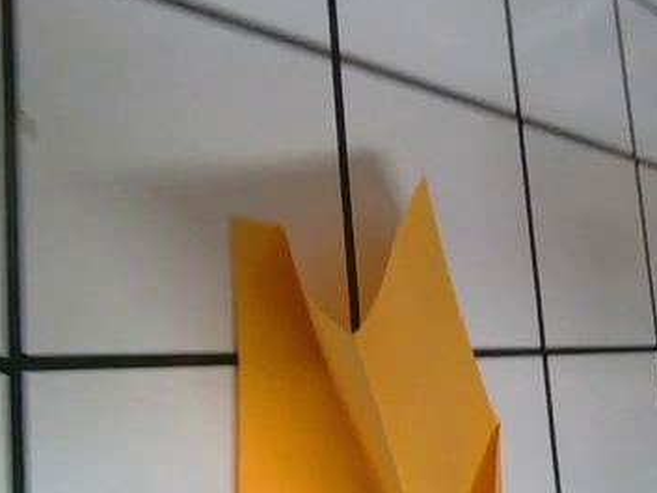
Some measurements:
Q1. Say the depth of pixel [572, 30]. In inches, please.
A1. 14.1 in

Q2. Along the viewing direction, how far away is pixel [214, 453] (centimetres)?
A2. 19.4 cm

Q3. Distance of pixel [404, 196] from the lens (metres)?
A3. 0.260 m

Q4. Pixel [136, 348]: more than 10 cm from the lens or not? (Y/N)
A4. Y

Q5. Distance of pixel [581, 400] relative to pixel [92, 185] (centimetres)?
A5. 21.5 cm

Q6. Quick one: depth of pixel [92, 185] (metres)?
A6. 0.192 m

